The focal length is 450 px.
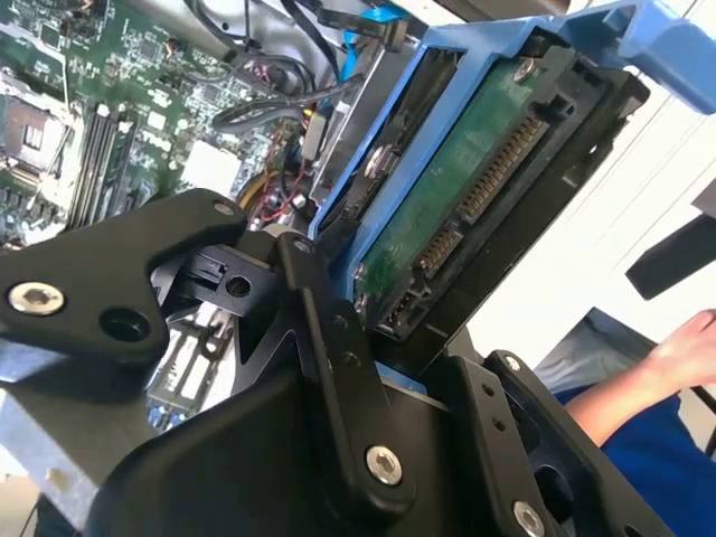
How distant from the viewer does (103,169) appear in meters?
0.433

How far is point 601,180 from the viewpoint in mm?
470

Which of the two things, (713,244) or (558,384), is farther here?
(558,384)

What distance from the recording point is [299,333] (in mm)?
89

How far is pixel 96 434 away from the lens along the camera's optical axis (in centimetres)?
6.2

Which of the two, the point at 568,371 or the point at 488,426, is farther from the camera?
the point at 568,371

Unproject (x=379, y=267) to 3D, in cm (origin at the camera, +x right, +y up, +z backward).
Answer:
(0.6, 0.0, -12.1)

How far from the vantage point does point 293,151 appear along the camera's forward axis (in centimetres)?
38.3

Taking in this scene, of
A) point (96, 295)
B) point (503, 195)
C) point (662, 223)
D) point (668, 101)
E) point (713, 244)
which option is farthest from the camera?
point (713, 244)

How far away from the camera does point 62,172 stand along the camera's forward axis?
0.433 metres

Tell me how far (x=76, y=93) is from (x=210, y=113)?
0.396 ft

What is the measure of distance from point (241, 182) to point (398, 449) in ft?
1.336

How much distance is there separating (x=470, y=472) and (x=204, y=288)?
0.072 meters

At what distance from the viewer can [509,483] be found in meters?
0.077

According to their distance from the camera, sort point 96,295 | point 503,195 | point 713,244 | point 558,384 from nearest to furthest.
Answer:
point 96,295 < point 503,195 < point 713,244 < point 558,384

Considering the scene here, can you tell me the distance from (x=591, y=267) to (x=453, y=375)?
49.2 cm

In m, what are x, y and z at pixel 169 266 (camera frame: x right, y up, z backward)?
(-0.040, 0.000, -0.094)

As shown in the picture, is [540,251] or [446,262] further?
[540,251]

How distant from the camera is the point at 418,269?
0.356ft

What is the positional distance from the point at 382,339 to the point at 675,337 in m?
0.738

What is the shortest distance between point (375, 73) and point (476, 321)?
0.370 meters

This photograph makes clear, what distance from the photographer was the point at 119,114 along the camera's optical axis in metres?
0.409

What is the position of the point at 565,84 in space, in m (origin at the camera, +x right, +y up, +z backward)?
(0.042, 0.037, -0.088)
